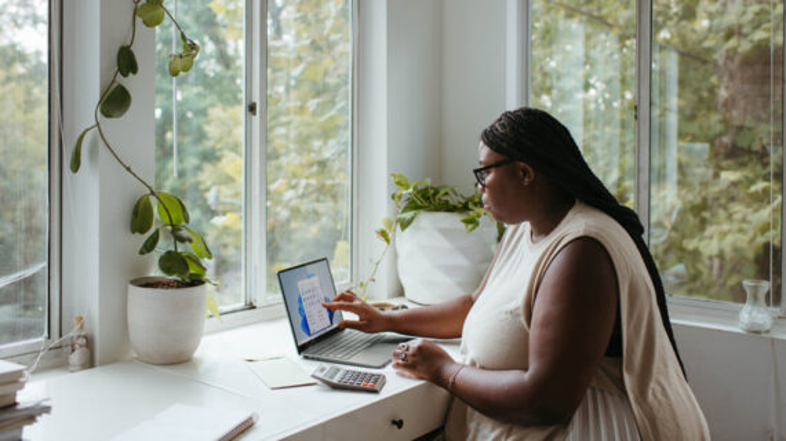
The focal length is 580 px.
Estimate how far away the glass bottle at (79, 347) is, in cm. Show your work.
Edges: (79, 315), (79, 370)
Actual size ≈ 13.9 cm
Size in the image = 370 − 315 = 55 px
Depth = focal length × actual size / size in the image = 580 × 13.9 / 55 = 146.6 cm
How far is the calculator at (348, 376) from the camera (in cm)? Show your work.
Edges: (312, 372), (384, 385)
Actual size ≈ 17.1 cm
Size in the image = √((384 − 312)² + (385 − 372)²) = 73 px
Depth = focal length × actual size / size in the image = 580 × 17.1 / 73 = 135.9 cm
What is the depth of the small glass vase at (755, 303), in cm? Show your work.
Edges: (756, 279), (756, 333)
Actual size ≈ 15.8 cm
Size in the image = 333 − 279 = 54 px
Depth = focal length × actual size / size in the image = 580 × 15.8 / 54 = 169.7 cm
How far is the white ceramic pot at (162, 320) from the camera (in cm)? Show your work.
Edges: (165, 276), (165, 364)
Actual size ≈ 22.6 cm
Size in the image = 364 − 276 = 88 px
Depth = focal length × actual size / size in the image = 580 × 22.6 / 88 = 149.0 cm
